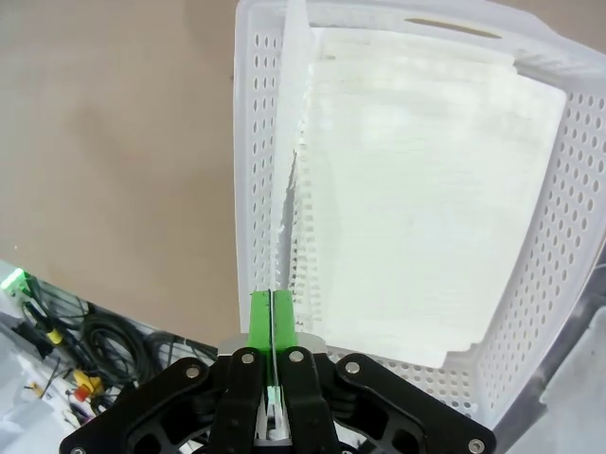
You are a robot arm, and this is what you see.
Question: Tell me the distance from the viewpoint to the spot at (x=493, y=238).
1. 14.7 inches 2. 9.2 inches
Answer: 2

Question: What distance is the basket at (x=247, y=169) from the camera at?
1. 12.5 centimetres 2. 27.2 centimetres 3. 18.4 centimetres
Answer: 3

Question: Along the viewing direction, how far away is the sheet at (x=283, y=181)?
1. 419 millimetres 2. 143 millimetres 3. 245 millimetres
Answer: 3

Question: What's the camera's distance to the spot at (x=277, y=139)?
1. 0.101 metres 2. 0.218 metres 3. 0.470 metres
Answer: 2

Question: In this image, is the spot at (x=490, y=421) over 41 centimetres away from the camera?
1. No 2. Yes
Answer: 1

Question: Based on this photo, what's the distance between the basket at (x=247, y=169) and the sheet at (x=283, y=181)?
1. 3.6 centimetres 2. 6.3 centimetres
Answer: 2

